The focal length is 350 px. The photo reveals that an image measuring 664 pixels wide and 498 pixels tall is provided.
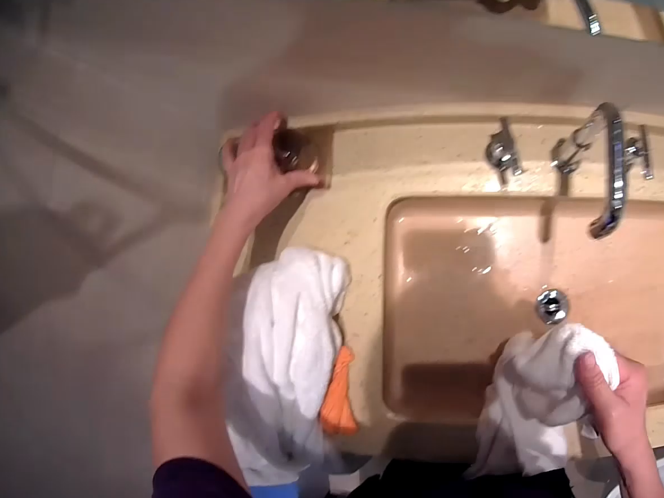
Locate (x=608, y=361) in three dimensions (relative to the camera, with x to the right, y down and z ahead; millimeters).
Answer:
(242, 106, 227)

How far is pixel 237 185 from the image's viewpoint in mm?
437

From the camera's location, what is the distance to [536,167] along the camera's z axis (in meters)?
0.442

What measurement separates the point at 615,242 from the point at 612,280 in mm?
73

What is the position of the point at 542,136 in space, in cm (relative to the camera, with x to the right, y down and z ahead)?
(30.8, -17.2, 43.0)

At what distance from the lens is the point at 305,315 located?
0.447 metres

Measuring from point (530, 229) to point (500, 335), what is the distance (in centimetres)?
19.6

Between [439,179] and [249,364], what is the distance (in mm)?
376

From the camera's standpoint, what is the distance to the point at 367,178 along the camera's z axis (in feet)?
1.764

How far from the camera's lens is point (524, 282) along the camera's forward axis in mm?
535

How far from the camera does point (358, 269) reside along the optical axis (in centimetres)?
53.3

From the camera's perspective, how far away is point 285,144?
1.740ft

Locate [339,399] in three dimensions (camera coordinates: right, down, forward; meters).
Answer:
(0.004, 0.232, 0.501)

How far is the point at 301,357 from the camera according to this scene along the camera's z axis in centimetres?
43.6

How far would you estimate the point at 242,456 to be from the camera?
48.4cm

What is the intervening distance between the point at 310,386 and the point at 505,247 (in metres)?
0.399

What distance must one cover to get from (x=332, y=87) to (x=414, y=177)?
18.3 cm
